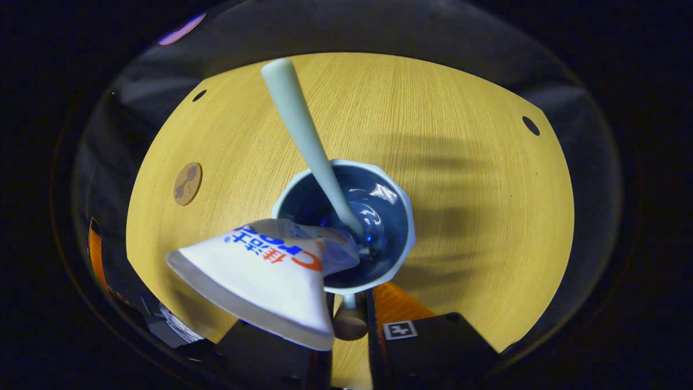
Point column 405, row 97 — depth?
9.5 in, roughly.

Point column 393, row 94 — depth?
9.6 in, roughly.

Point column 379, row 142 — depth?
8.6 in, roughly.

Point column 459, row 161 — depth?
8.1 in, roughly.

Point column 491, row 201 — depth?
7.3 in, roughly.

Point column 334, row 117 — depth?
9.2 in, roughly.

